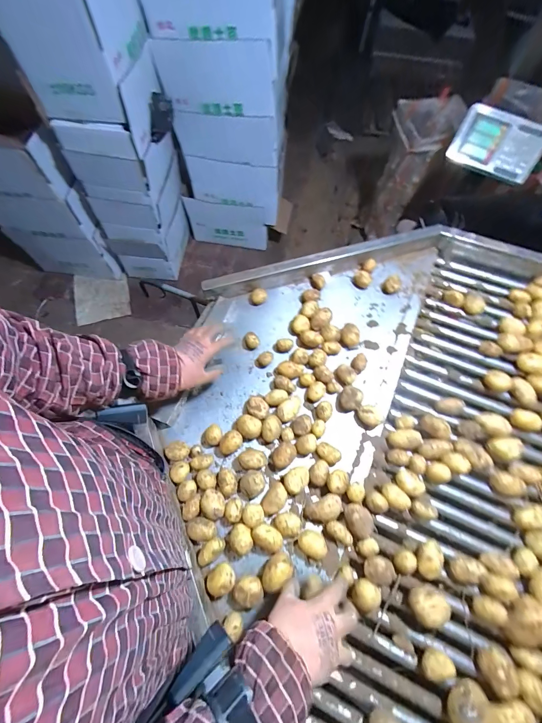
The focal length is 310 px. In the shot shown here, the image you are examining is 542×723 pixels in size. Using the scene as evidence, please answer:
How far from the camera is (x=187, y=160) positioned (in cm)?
118.7

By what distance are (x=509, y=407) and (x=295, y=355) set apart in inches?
16.40

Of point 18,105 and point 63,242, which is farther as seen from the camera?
point 63,242

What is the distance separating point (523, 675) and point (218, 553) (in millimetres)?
438

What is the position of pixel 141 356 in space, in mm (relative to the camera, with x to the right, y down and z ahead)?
(-193, -7, 462)

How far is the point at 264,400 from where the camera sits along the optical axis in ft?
1.91

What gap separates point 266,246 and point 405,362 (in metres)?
1.19

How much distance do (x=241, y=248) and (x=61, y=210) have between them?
769 millimetres

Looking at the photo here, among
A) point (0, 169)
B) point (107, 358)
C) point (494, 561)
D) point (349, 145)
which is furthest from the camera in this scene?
point (349, 145)

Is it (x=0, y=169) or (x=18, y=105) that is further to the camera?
(x=0, y=169)

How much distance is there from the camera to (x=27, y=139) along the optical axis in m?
0.93

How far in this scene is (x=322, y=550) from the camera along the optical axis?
0.48m

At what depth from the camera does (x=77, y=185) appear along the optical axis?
40.85 inches

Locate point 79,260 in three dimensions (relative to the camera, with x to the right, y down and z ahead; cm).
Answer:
(-83.6, -44.2, 135.2)

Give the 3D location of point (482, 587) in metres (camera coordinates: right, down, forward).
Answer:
(0.312, 0.332, 0.456)

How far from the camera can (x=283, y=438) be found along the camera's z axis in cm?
55.4

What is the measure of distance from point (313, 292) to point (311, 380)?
0.20 meters

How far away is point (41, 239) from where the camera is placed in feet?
4.06

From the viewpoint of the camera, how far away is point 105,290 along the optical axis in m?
1.44

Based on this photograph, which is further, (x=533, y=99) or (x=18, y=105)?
(x=533, y=99)

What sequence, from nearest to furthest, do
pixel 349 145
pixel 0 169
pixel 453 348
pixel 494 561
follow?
1. pixel 494 561
2. pixel 453 348
3. pixel 0 169
4. pixel 349 145

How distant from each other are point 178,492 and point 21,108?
1113mm

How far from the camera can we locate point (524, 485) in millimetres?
503
